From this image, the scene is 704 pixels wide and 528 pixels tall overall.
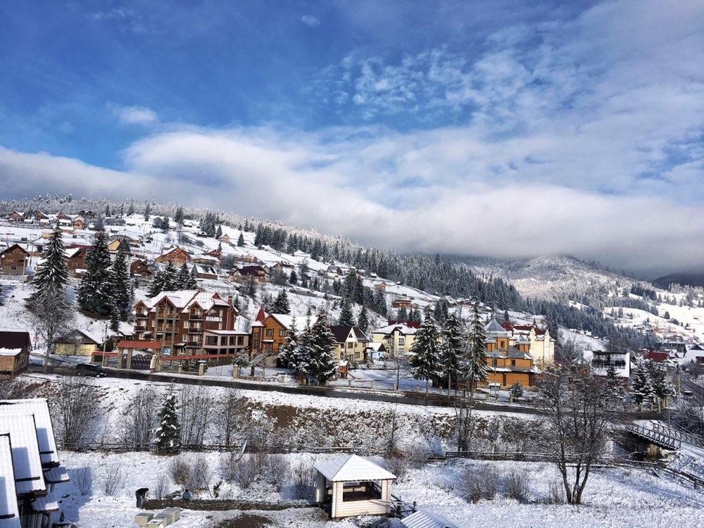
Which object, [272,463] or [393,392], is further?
[393,392]

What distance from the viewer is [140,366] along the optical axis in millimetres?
57750

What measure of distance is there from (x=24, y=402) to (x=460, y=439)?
32264 mm

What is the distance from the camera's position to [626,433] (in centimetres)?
4725

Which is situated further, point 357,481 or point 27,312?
point 27,312

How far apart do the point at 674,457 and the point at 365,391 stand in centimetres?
2855

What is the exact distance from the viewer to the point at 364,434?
1687 inches

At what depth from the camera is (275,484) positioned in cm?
3234

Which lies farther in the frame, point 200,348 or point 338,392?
point 200,348

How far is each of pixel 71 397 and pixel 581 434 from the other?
40179 millimetres

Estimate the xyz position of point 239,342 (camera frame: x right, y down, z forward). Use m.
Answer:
(-17.73, 12.32, 76.00)

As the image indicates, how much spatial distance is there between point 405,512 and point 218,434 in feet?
66.5

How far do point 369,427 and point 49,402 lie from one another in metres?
27.8

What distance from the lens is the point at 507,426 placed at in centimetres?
4434

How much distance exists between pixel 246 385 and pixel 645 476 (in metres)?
36.0

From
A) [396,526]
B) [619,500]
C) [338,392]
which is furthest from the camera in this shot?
[338,392]

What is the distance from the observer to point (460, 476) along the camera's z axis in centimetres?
3441

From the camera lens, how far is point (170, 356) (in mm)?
62531

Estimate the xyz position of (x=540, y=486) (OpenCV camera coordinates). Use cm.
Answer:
(1315, 1550, 3381)

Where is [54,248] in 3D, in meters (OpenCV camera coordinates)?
(-46.44, -2.47, 75.62)

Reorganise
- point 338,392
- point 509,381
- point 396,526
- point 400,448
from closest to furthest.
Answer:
point 396,526, point 400,448, point 338,392, point 509,381

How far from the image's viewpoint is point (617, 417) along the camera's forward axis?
41875 millimetres

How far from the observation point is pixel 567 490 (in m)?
29.8
